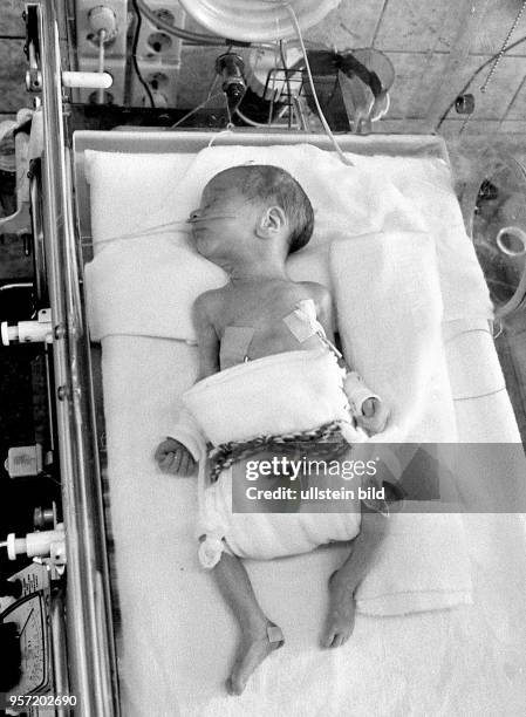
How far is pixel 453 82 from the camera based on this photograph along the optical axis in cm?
247

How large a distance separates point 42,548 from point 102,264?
0.69 meters

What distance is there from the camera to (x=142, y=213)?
1.85m

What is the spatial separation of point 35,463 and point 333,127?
45.3 inches

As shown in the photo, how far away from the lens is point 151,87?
2.27 m

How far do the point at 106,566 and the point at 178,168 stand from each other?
38.0 inches

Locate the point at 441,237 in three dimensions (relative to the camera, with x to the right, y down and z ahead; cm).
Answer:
(42, -29, 194)

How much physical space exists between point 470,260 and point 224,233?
1.94 ft

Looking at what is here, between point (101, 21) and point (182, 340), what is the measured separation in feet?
2.83

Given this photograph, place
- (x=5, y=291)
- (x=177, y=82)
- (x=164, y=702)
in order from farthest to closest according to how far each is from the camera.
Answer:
1. (x=177, y=82)
2. (x=5, y=291)
3. (x=164, y=702)

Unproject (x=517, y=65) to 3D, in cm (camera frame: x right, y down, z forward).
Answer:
(78, -90, 250)

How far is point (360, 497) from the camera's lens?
1487 mm

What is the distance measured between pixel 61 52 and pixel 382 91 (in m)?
0.87

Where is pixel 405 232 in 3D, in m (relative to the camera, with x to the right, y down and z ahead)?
(0.32, -0.29, 1.85)

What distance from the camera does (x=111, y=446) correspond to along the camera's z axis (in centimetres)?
159

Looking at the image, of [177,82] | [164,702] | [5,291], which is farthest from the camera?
[177,82]

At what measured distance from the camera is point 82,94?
2260mm

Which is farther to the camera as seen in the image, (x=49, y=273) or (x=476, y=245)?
(x=476, y=245)

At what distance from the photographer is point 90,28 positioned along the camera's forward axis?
2.03 metres

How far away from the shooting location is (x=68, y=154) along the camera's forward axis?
1.74m

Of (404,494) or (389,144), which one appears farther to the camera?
(389,144)

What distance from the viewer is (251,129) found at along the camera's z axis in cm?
209
